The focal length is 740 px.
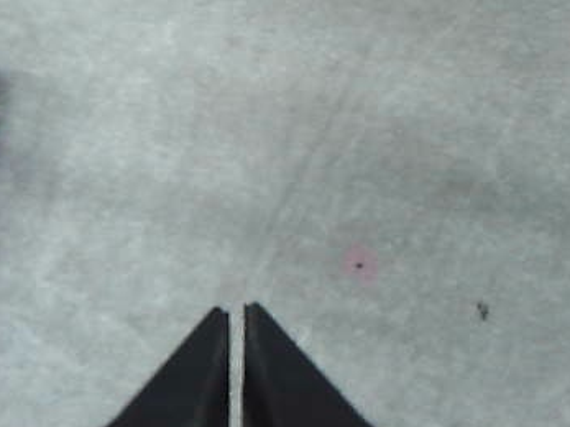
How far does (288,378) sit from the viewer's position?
0.100 m

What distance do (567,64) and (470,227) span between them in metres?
0.059

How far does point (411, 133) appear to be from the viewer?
0.234m

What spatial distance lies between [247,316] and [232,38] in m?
0.142

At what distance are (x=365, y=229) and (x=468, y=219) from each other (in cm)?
3.1

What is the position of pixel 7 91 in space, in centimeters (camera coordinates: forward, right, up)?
(24.5, -9.4, 4.2)

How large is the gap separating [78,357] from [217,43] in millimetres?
110

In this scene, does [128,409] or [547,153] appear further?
[547,153]

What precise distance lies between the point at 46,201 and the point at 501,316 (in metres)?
0.146

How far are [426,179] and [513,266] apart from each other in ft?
0.117

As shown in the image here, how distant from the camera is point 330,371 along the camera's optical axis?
0.227 m

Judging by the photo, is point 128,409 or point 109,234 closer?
point 128,409

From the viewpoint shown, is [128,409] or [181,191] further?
[181,191]

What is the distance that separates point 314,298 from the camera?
0.754 ft

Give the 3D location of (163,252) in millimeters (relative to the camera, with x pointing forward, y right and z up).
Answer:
(234, -38, -12)

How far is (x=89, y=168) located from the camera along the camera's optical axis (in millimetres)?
240

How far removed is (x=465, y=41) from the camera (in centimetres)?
23.7

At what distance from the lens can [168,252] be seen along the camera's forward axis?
23.4 cm

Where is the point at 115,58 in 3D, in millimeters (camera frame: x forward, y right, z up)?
(244, -57, 52)

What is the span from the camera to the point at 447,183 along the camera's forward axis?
232 millimetres

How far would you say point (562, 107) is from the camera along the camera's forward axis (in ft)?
0.762
